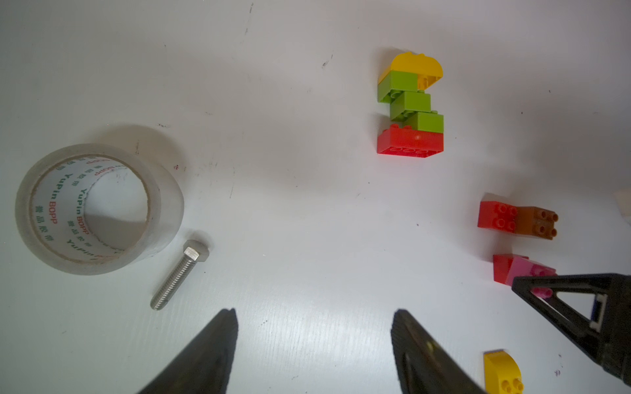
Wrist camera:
**Would you say point (444, 342) sits under 12 centimetres away from the camera?**
No.

**Would you say point (113, 198) sits under 11 centimetres away from the camera?**
No.

**Would you say point (164, 207) sits under 30 centimetres away from the camera?**
Yes.

**Would you say point (414, 330) sits under 6.1 centimetres away from the camera?**
No.

**Would you say point (465, 203) sits under 17 centimetres away from the camera?**
No.

**Would you say point (370, 295) sits under 10 centimetres away from the camera?**
No.

**camera to point (464, 103) distance pls
Reply in plain English.**
28.7 centimetres, roughly.

**How far is point (464, 103) from point (444, 342)? Reply in plain English.**
approx 28.3 centimetres

